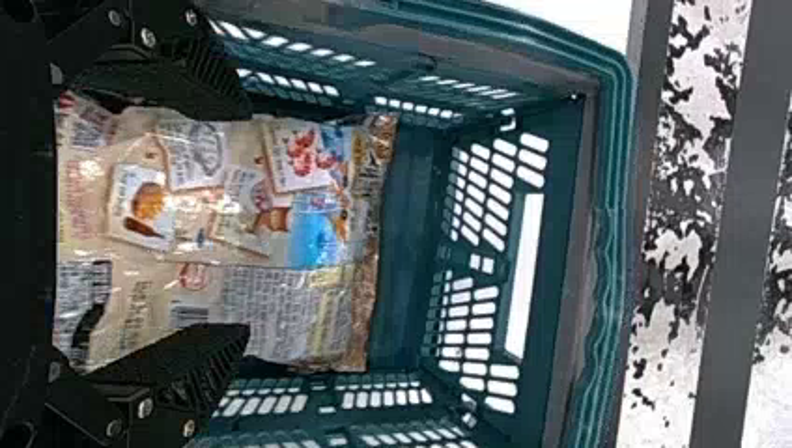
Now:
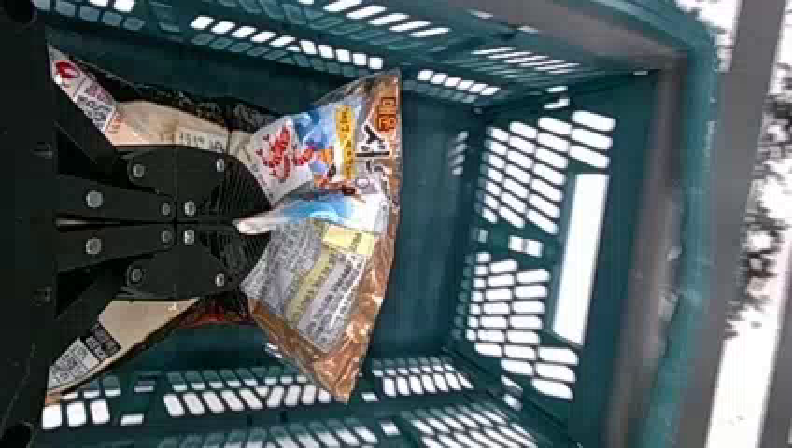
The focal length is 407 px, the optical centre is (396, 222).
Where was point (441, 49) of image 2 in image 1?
[381, 79]
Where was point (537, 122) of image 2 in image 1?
[491, 143]
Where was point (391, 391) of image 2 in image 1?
[349, 405]
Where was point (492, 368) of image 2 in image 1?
[452, 384]
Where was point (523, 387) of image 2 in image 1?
[478, 403]
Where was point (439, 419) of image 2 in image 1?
[389, 434]
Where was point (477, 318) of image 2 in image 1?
[441, 334]
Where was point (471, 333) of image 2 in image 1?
[437, 349]
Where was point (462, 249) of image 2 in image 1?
[430, 267]
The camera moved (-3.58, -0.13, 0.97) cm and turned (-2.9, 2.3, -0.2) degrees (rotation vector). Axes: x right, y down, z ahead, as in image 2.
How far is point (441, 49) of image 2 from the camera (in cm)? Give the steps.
In image 1: (381, 79)
Lens distortion: small
With the camera's turn undone = (381, 79) rotated by (2.9, -2.3, 0.2) degrees = (365, 55)
Shift in x = 365 - 441 = -76 px
Pixels from centre = 365 - 396 = -31 px
Depth = (focal length * move right - pixels from centre * move ahead) / shift = (407 * (-3.58) - (-31) * 0.97) / (-76) = (-1457.06 - (-30.07)) / (-76) = -1426.99 / (-76) = 18.8 cm
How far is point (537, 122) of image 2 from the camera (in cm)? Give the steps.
In image 1: (491, 143)
Lens distortion: small
With the camera's turn undone = (491, 143) rotated by (2.9, -2.3, 0.2) degrees = (475, 122)
Shift in x = 475 - 537 = -62 px
Pixels from centre = 475 - 396 = 79 px
Depth = (focal length * move right - pixels from centre * move ahead) / shift = (407 * (-3.58) - 79 * 0.97) / (-62) = (-1457.06 - 76.63) / (-62) = -1533.69 / (-62) = 24.7 cm
